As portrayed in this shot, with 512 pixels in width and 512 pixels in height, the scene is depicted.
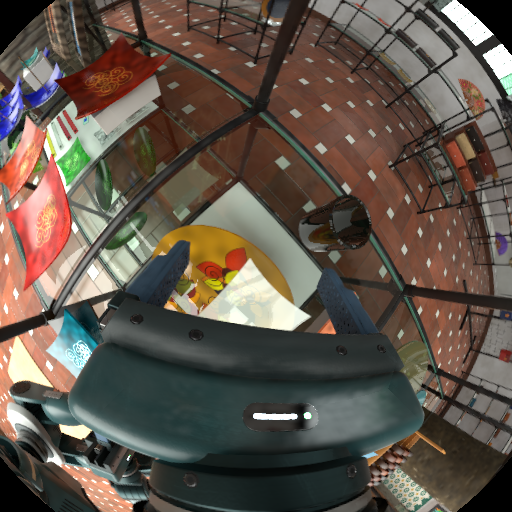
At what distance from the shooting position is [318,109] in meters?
0.919

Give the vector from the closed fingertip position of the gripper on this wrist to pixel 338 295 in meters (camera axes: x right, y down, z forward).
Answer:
(0.054, 0.019, -0.030)

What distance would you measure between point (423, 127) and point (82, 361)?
8.211 feet

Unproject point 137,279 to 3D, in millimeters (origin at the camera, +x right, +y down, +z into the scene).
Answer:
(-62, 12, 89)

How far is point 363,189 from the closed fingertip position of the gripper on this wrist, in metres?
1.080

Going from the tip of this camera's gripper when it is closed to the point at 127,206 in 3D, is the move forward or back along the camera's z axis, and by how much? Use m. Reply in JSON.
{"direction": "forward", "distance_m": 0.043}

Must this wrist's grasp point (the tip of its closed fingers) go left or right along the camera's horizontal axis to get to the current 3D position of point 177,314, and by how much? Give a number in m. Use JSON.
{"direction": "left", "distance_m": 0.028}

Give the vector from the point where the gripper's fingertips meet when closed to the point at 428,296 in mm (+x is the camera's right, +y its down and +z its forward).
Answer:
(268, 56, 65)

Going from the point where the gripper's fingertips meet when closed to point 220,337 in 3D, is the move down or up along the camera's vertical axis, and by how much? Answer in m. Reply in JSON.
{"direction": "down", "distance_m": 0.018}

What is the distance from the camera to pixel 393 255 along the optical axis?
99.4 centimetres

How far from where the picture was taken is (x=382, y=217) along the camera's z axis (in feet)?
3.218

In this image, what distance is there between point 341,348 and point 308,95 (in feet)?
4.521

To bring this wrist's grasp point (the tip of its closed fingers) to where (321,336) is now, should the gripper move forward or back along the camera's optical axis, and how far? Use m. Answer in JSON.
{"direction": "back", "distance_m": 0.087}

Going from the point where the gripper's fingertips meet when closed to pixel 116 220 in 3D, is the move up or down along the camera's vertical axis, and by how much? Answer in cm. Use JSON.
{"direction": "up", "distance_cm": 5.1}

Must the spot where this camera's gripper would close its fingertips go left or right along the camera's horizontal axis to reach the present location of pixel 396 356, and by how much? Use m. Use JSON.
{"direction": "right", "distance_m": 0.057}

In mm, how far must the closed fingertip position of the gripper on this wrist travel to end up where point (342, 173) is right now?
1017

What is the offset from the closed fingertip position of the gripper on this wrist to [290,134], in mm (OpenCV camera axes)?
(47, -178, 82)

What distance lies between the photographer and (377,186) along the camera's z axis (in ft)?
3.213

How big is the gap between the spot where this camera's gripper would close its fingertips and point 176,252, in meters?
0.062

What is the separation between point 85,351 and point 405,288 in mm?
489
